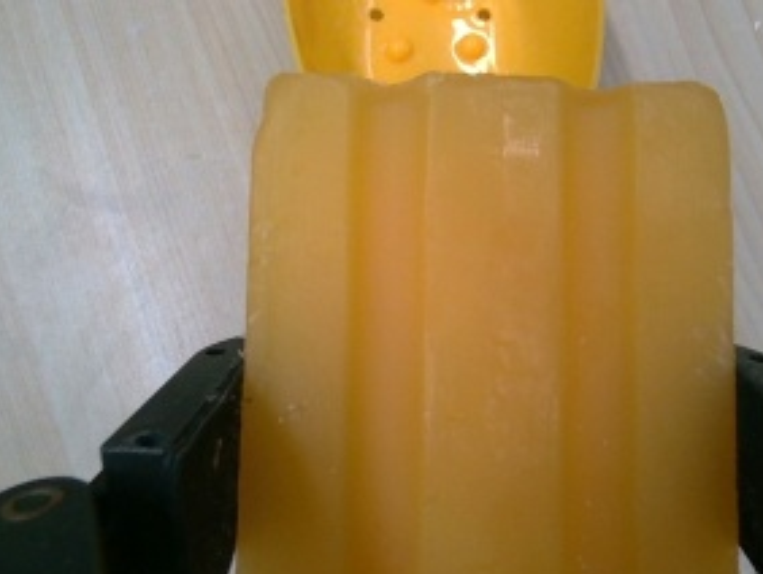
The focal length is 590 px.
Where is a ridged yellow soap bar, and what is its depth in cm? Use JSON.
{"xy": [488, 499], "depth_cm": 7.9}
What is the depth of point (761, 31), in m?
0.198
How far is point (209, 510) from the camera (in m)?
0.073
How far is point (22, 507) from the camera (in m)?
0.062
